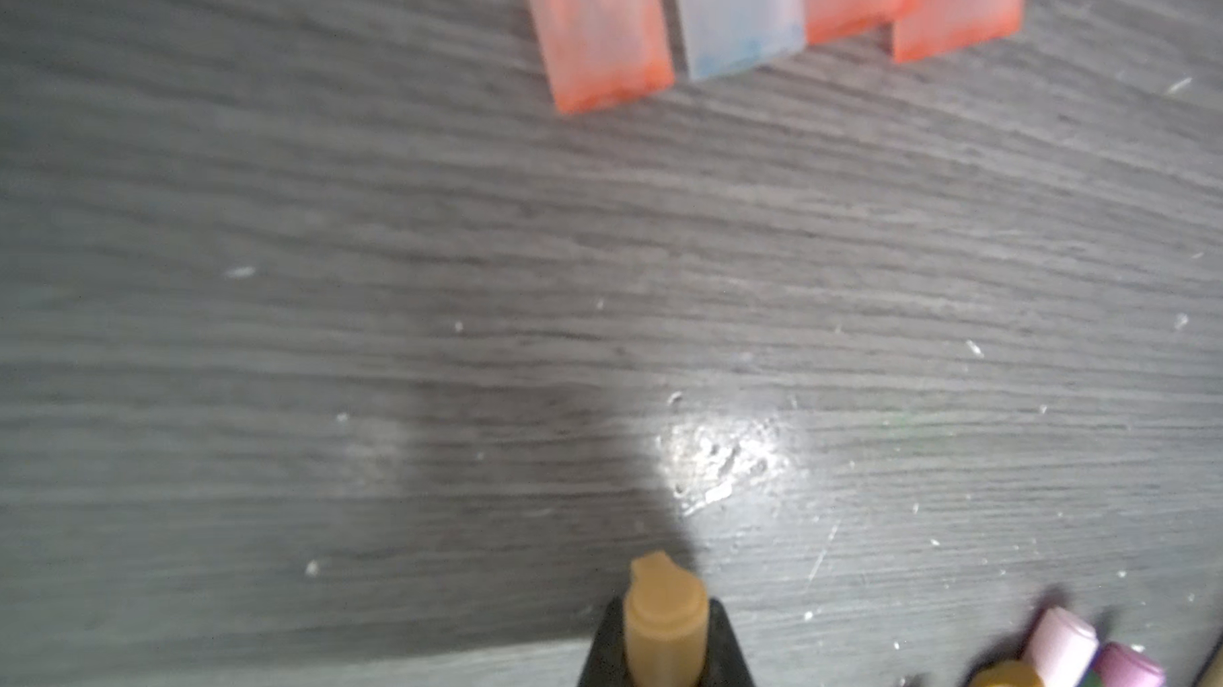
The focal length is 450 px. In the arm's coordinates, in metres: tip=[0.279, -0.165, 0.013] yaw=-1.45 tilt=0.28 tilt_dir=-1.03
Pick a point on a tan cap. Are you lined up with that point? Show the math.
Tan cap: pixel (662, 657)
Where the gripper would land: (656, 632)
Gap right in the image: about -0.005 m
Gap up in the image: about 0.019 m, after correcting for the viewing angle (in raw pixels, the point is below the landing spot)
Image right, in the arm's axes = (cos(yaw), sin(yaw)) = (cos(-1.45), sin(-1.45)) = (0.121, -0.993)
Image up, in the arm's axes = (-sin(yaw), cos(yaw)) = (0.993, 0.121)
Move = gap right * image right + gap up * image up = -0.005 * (0.121, -0.993) + 0.019 * (0.993, 0.121) = (0.018, 0.007) m
Goal = tip + move = (0.279, -0.165) + (0.018, 0.007) = (0.297, -0.158) m
Length of the move = sqrt(0.018^2 + 0.007^2) = 0.019 m
Lined up (within 0.02 m)? 0.019 < 0.02, so yes
